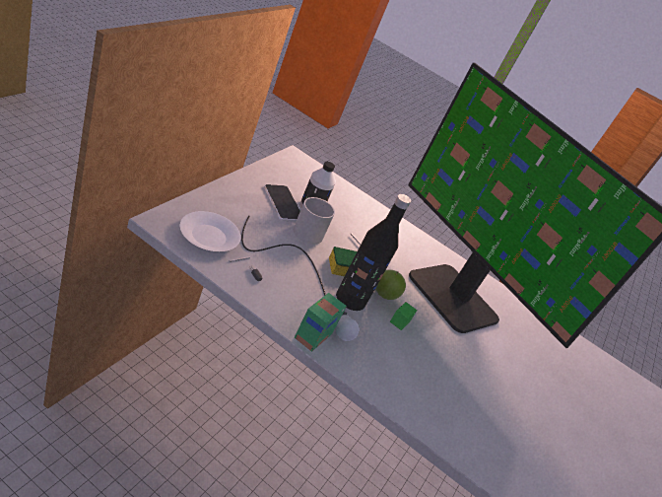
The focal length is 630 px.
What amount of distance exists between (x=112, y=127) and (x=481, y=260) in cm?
92.7

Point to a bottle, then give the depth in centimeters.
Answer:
(320, 183), 163.9 centimeters

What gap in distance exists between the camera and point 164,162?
1683 mm

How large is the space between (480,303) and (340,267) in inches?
15.72

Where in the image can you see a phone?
[283,202]

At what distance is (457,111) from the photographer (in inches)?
61.31

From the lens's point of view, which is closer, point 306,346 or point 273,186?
point 306,346

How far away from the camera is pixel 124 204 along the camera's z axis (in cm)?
164.2

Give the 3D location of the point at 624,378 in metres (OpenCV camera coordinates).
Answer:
(0.753, 0.333, 1.643)

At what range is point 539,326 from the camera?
66.22 inches

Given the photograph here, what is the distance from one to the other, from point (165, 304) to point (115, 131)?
92.8cm

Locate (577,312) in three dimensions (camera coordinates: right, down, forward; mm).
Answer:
(528, 136, 1365)

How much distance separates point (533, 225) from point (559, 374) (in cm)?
39.6

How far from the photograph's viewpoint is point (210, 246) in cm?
144.1

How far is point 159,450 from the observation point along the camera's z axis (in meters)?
1.980

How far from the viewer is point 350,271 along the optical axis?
1421 mm

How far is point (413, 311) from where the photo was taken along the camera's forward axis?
4.811 ft

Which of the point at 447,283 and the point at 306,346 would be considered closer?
the point at 306,346
